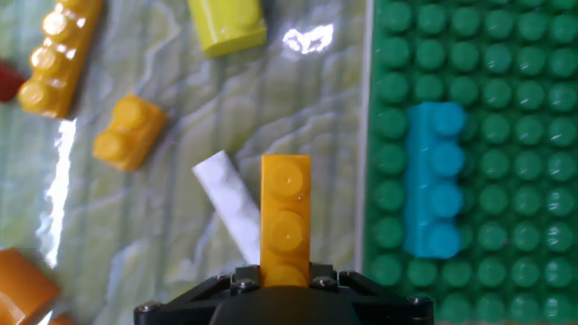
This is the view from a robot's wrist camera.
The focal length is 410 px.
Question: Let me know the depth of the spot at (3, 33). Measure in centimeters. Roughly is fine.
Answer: 33 centimetres

